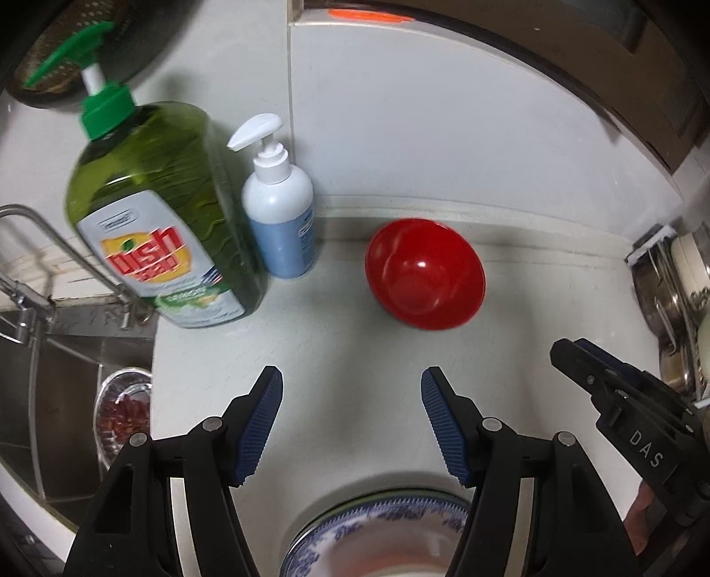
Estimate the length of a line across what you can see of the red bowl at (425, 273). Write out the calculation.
Real span ≈ 12.0 cm
Edges: (374, 235), (475, 311)
Apparent span = √((475 − 374)² + (311 − 235)²) = 126 px
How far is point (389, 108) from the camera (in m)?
0.182
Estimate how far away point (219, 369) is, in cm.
25.1
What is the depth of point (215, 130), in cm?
17.7
